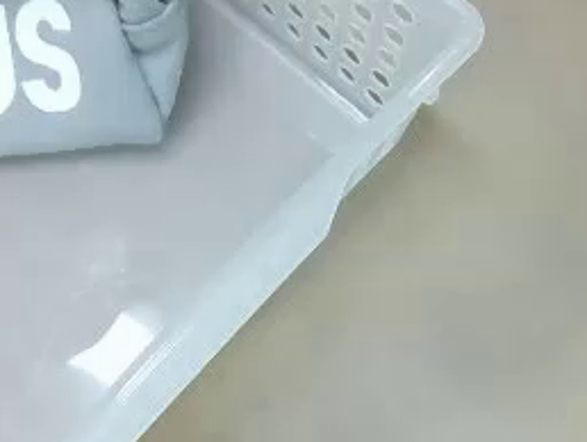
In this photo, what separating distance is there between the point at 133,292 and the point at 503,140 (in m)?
0.134

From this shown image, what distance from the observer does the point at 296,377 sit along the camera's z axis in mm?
253

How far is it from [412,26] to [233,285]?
0.089 meters

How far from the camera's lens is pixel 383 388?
0.826ft

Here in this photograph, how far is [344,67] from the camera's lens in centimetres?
26.5

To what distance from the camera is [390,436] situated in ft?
0.811

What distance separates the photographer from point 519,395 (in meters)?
0.251

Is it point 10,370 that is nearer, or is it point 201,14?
point 10,370

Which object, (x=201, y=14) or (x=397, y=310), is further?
(x=201, y=14)

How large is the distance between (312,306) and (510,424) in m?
0.073

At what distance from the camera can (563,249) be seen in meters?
0.266

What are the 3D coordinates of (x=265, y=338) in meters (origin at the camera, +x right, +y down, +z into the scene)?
(-0.009, 0.036, 0.256)

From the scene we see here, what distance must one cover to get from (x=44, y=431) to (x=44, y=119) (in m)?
0.096

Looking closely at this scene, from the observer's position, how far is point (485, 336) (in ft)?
0.843

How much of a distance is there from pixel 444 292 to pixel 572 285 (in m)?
0.044

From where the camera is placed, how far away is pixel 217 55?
28.3 centimetres

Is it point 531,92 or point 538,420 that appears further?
point 531,92

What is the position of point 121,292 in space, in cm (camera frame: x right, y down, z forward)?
(-5.5, 2.2, 26.0)

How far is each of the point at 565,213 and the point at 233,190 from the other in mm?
112

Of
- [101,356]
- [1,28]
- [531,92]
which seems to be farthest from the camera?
[531,92]

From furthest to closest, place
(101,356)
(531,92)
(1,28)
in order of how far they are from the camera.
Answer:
1. (531,92)
2. (101,356)
3. (1,28)

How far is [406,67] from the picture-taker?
0.778 feet

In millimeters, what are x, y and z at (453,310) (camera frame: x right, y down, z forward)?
(51, 28, 259)
